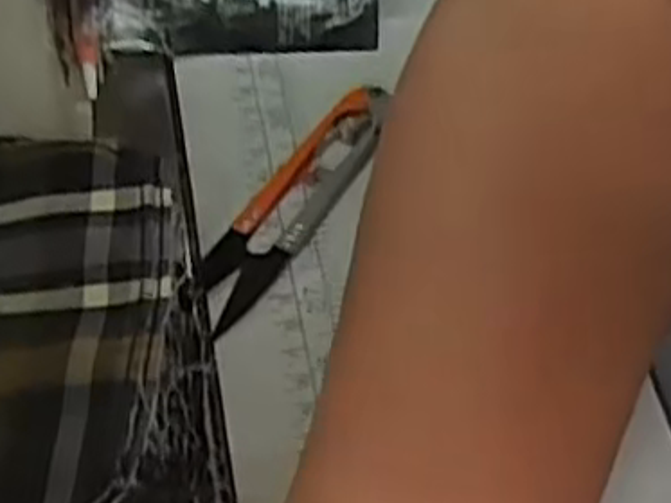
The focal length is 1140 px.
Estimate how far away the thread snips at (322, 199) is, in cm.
33.6
